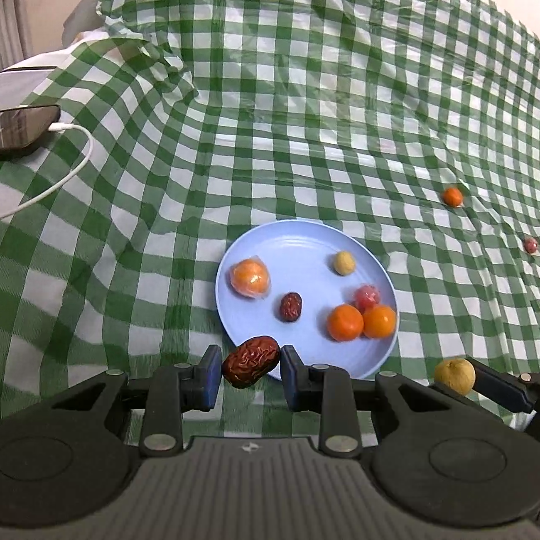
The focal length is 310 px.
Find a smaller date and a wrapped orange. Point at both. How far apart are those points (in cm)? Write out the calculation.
Smaller date: at (290, 306), depth ~ 29.9 cm
Wrapped orange: at (250, 277), depth ~ 29.4 cm
Offset across the image ~ 4.9 cm
Depth offset = 29.9 - 29.4 = 0.5 cm
Straight-line distance = sqrt(offset across the image**2 + depth offset**2) = sqrt(4.9**2 + 0.5**2) = 4.9 cm
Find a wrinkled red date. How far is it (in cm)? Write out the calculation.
Position in the image: (251, 361)
Opposite edges: (240, 345), (262, 376)
Apparent size = sqrt((262 - 240)**2 + (376 - 345)**2) = 38 px
True size ~ 1.8 cm
Depth = focal length * true size / apparent size = 310 * 1.8 / 38 = 14.7 cm
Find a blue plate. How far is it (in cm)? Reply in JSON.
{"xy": [295, 245], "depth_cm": 35.6}
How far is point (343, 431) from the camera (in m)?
0.06
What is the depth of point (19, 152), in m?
0.18
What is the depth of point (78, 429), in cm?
5.8
